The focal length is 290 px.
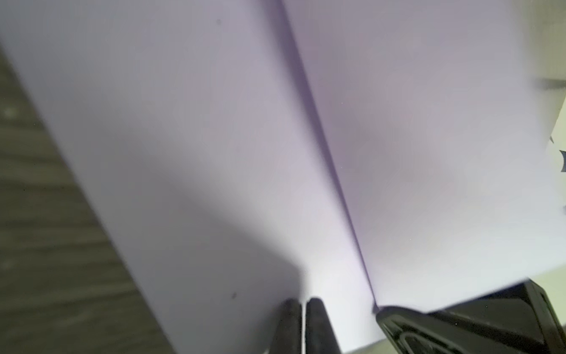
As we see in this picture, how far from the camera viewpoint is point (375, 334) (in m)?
0.140

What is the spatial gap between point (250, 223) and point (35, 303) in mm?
41

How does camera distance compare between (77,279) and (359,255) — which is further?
(359,255)

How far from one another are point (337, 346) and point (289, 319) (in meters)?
0.015

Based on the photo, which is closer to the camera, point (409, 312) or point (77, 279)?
point (77, 279)

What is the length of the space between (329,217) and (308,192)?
0.049 feet

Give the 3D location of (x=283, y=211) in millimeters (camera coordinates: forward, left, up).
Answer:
(80, -1, -9)

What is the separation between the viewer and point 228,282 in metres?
0.075

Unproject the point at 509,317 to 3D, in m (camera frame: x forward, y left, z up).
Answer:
(0.143, -0.115, -0.066)

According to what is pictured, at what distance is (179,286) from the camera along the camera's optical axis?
0.066 meters

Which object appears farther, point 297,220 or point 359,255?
point 359,255

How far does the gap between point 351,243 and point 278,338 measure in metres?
0.043

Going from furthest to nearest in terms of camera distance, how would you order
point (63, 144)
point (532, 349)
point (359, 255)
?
point (532, 349) > point (359, 255) > point (63, 144)

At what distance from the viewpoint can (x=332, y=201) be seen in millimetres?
93

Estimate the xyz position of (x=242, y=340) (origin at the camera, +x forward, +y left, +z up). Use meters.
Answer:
(0.087, 0.011, -0.044)

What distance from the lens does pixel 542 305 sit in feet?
0.503

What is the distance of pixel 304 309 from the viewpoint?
0.101 metres

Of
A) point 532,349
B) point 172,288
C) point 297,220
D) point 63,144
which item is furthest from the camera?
point 532,349

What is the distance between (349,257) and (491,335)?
0.096 metres

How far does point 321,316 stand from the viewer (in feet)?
0.278

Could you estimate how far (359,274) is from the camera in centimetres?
11.8

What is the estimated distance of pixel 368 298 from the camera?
128 mm
